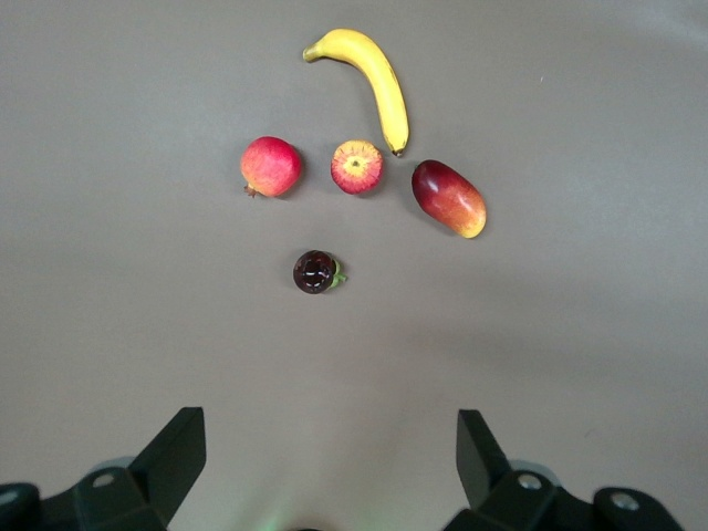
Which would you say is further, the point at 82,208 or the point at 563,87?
the point at 82,208

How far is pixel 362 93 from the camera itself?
599 millimetres

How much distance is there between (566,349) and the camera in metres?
0.640

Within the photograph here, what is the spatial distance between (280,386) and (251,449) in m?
0.124

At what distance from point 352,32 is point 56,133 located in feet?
1.515

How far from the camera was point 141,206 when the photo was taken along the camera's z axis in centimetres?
64.6

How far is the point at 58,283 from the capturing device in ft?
2.214

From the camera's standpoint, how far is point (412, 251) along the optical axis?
631 millimetres

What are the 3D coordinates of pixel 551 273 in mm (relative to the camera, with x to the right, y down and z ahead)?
(283, 5, 623)

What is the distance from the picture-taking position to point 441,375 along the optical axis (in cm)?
65.9

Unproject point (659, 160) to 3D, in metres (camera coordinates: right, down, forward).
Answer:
(0.419, -0.151, 0.588)

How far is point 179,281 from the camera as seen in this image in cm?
66.2

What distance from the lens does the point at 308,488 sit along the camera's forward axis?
2.318 feet

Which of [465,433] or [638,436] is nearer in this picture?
[465,433]

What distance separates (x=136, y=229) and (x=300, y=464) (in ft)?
1.491

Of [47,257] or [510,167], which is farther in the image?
[47,257]

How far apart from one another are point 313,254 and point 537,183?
0.331 meters
